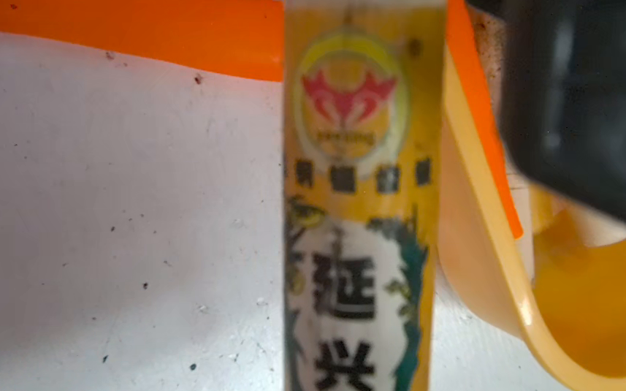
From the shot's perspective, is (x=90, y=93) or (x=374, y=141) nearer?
(x=374, y=141)

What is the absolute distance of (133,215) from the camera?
18.1 centimetres

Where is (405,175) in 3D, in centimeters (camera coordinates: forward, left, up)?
(6.4, -1.2, 0.3)

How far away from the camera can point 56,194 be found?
173mm

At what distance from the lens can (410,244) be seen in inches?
2.64

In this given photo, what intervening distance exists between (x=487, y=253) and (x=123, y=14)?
0.147 metres

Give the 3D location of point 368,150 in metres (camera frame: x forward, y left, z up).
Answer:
(0.063, -0.007, 0.006)

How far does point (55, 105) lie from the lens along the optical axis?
0.569 feet

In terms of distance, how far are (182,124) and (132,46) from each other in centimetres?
3.1

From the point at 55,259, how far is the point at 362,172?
0.145 meters

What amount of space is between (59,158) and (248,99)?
0.228 feet

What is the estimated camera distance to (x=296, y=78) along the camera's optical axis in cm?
6.7

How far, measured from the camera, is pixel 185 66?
0.616 ft

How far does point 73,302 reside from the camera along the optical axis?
6.89 inches

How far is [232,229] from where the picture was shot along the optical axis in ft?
0.633

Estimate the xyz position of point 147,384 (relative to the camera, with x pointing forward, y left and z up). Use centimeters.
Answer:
(18.3, 5.8, -6.3)

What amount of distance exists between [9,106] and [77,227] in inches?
1.71

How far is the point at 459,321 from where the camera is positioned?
227 millimetres
